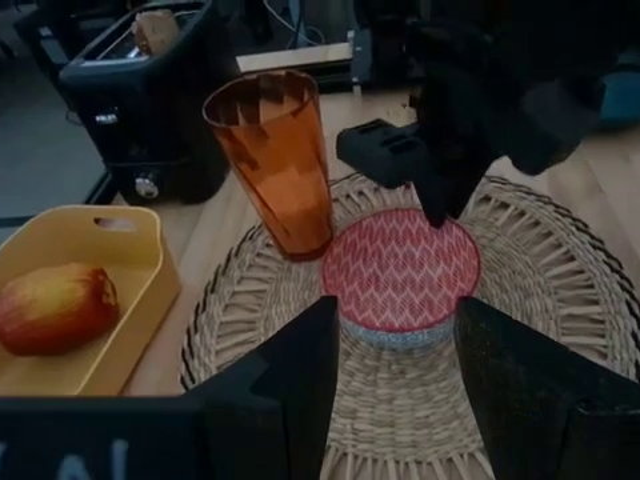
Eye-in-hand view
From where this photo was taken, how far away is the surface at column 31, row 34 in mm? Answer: 2759
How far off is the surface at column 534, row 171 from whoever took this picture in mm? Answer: 250
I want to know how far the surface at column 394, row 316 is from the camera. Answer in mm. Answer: 305
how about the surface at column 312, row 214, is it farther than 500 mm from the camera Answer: No
